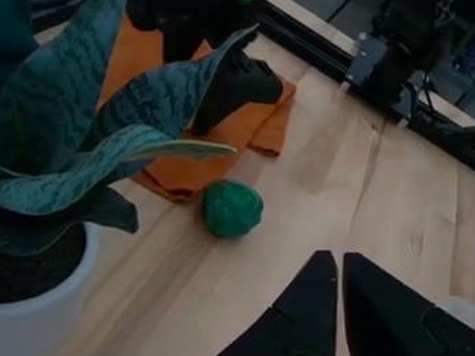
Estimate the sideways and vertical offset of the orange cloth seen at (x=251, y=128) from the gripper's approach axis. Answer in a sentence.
The in-plane displacement from the gripper axis to the orange cloth seen at (x=251, y=128) amounts to 6.5 centimeters to the left and 3.8 centimeters down.

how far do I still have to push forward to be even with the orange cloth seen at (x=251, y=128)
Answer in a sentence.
The forward offset of the orange cloth from the gripper's fingertips along the gripper's pointing direction is 40.3 centimeters.

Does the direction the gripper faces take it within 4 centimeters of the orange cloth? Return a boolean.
False

